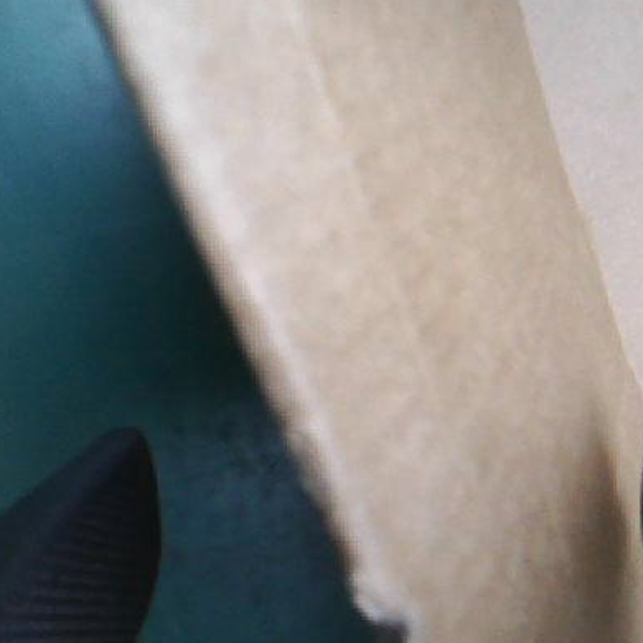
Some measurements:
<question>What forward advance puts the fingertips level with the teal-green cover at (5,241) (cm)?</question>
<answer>around 4.6 cm</answer>
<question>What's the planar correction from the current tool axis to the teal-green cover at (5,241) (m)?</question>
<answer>left: 0.074 m; up: 0.021 m</answer>
